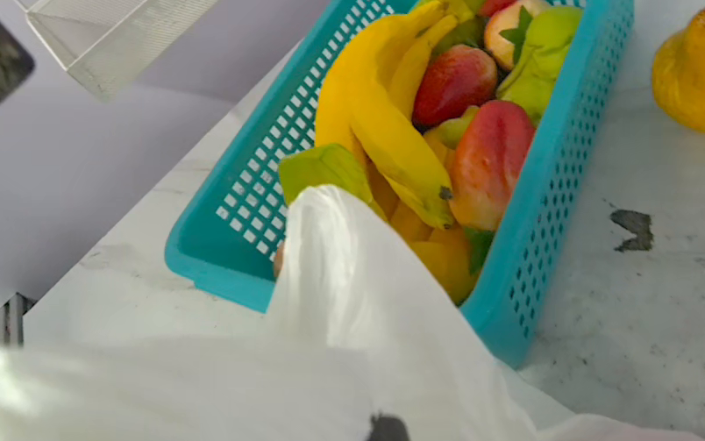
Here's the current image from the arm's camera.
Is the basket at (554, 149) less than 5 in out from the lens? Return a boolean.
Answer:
False
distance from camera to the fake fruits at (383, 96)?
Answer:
14.8 in.
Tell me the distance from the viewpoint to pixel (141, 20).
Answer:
22.0 in.
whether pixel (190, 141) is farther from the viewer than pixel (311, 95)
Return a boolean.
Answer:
True
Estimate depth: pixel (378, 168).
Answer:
14.8 in.
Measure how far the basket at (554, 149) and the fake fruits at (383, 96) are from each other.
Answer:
5.2 in.
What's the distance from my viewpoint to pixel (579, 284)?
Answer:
13.8 in.
